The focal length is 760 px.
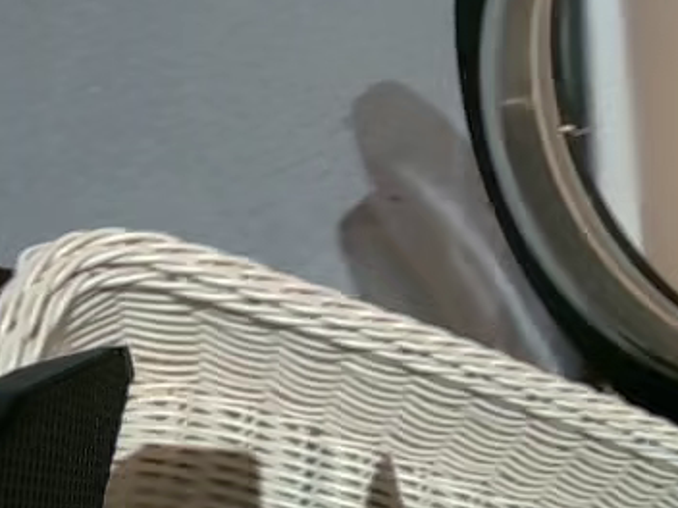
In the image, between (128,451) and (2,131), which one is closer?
(128,451)

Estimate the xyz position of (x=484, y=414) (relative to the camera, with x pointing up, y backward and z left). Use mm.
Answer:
(-57, -261, -51)

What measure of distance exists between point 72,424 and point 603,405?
21.6 centimetres

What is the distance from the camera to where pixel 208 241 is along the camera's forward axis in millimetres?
686

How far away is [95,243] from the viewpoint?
23.2 cm

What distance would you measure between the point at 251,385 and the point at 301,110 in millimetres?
548

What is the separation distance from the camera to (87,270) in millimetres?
226

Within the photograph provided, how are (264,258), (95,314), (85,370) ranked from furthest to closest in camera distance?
(264,258), (95,314), (85,370)

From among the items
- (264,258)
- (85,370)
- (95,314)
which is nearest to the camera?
(85,370)

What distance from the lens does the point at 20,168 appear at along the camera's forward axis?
678 millimetres

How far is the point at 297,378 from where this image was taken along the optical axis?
25.9cm

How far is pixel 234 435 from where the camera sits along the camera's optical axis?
0.904 feet

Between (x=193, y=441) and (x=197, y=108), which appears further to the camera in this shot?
(x=197, y=108)

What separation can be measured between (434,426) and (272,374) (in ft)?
0.203

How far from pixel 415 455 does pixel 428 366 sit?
1.95 inches

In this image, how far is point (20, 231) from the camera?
651 mm

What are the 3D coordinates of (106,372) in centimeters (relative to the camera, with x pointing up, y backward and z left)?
(-1.6, -10.4, 3.2)

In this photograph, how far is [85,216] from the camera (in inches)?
26.40

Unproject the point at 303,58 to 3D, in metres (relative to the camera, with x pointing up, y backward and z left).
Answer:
(0.205, -0.812, 0.037)

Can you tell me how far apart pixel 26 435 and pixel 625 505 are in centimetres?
26.2

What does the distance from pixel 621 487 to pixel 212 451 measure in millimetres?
156

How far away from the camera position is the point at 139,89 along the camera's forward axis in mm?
745

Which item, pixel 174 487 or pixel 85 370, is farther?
pixel 174 487
